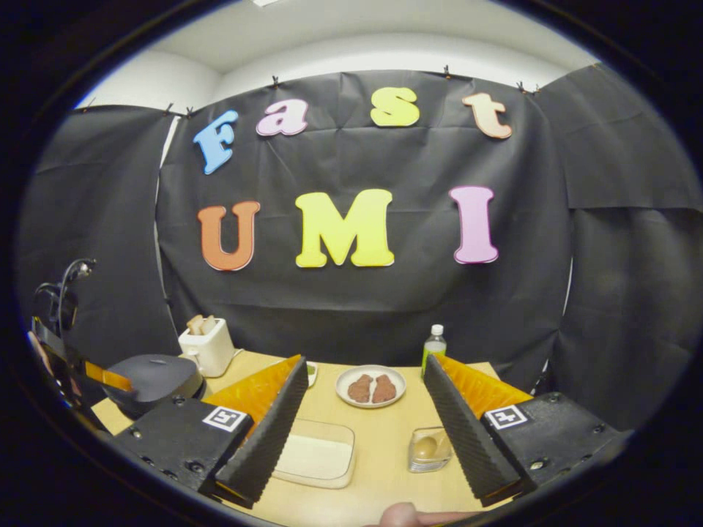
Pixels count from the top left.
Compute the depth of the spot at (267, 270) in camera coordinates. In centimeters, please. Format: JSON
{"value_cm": 89.4}
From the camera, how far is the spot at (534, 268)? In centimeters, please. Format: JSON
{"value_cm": 73.8}
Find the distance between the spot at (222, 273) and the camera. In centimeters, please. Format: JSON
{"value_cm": 90.4}
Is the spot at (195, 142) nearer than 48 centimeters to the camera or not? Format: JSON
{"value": false}
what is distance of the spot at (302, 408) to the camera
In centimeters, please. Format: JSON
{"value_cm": 52.2}
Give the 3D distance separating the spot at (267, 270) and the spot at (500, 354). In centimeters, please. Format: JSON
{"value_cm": 105.2}
